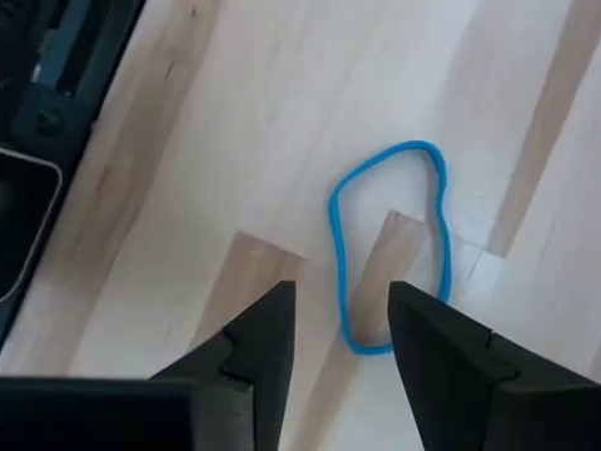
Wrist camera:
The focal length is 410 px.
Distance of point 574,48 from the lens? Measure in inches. 5.2
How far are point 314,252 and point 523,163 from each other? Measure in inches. 3.0
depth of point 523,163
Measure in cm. 13.3
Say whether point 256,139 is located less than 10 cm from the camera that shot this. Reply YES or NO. NO
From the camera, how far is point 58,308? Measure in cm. 12.9
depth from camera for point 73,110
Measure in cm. 12.4
